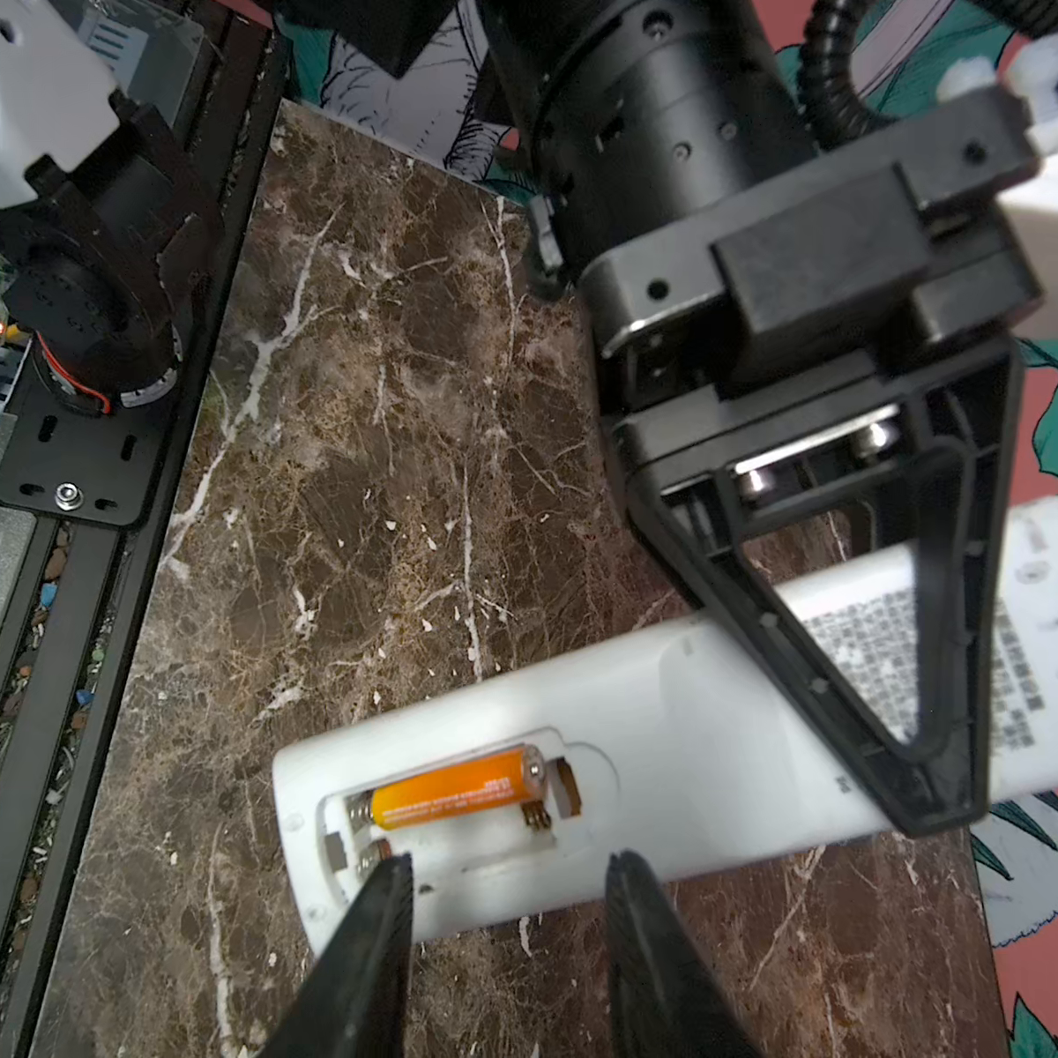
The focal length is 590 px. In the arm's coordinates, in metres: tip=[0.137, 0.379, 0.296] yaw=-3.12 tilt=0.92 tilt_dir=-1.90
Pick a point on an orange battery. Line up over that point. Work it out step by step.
Orange battery: pixel (497, 780)
Where the gripper would land: (290, 824)
Offset right in the image: about 0.011 m
Offset up in the image: about 0.015 m
Image right, in the arm's axes = (cos(yaw), sin(yaw)) = (cos(-3.12), sin(-3.12)) = (-1.000, -0.022)
Image up, in the arm's axes = (-sin(yaw), cos(yaw)) = (0.022, -1.000)
Move = offset right * image right + offset up * image up = 0.011 * (-1.000, -0.022) + 0.015 * (0.022, -1.000) = (-0.011, -0.015) m
New position = tip + move = (0.137, 0.379) + (-0.011, -0.015) = (0.126, 0.364) m
Length of the move = sqrt((-0.011)^2 + (-0.015)^2) = 0.019 m
Lined up before the move (within 0.02 m)? 0.019 < 0.02, so yes
